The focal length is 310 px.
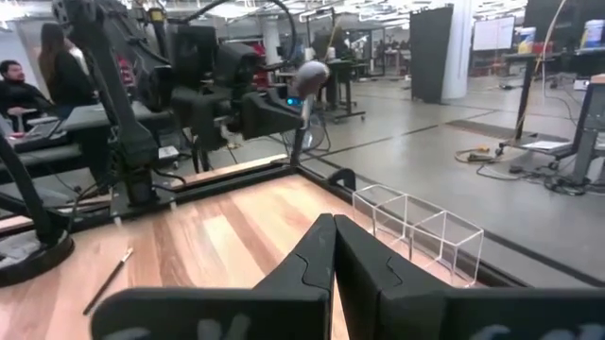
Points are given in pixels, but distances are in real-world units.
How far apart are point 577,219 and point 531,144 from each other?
1.242 m

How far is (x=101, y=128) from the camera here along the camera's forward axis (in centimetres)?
94.9

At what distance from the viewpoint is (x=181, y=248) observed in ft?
1.676

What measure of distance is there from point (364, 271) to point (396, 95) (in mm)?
6300

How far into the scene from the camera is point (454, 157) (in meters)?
3.155

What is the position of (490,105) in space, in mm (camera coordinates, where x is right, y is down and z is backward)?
(3050, -1077, -4970)

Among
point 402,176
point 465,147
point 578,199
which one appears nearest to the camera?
point 578,199

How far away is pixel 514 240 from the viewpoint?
1807mm

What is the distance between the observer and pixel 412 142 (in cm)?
373.4

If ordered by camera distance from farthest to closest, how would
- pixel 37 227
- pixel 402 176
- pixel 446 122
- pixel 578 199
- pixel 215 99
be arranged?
1. pixel 446 122
2. pixel 402 176
3. pixel 578 199
4. pixel 37 227
5. pixel 215 99

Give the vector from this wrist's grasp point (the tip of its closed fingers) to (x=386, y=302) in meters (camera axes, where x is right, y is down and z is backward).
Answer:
(0.005, 0.006, 0.053)

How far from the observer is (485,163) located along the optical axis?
292.7 cm

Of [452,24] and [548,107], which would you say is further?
[452,24]

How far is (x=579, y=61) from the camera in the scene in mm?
2379

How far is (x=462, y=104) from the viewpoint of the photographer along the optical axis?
5222 millimetres

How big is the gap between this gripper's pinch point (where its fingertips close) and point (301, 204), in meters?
0.524

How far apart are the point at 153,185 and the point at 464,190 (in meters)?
2.439

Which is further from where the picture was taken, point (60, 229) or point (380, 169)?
point (380, 169)

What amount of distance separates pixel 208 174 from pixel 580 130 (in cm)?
290.1

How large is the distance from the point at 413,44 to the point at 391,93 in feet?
3.070

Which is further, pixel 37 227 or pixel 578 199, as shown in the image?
pixel 578 199

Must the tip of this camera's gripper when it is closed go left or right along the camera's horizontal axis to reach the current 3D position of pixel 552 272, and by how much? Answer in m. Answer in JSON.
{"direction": "right", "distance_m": 1.251}

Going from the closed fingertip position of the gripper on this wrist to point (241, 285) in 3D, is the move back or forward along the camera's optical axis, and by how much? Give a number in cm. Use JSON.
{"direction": "forward", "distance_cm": 30.6}

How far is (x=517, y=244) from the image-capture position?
69.90 inches

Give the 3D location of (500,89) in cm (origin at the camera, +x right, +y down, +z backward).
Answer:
(342.3, -142.4, -527.9)

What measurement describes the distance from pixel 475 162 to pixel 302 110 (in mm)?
3091

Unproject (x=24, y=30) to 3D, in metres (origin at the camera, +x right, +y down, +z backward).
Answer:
(-3.385, -1.703, -3.684)
